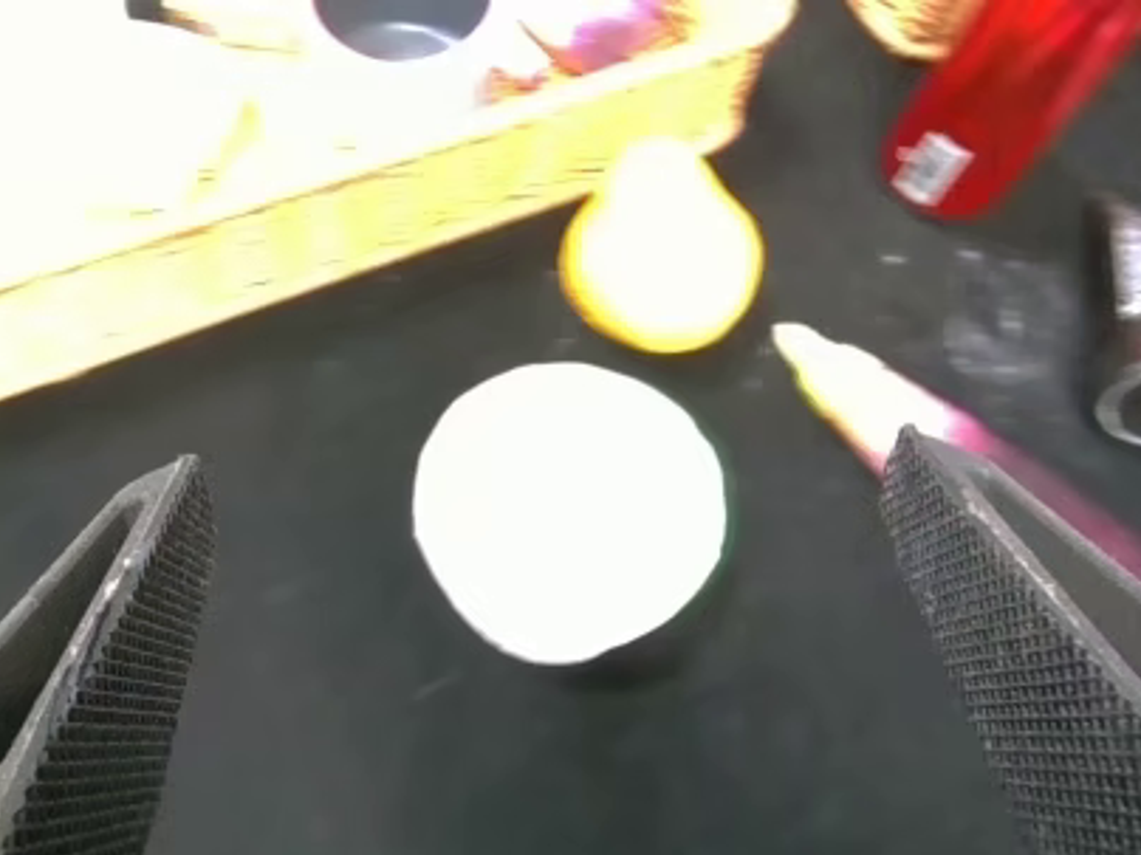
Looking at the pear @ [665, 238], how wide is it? Best guess: 0.073 metres.
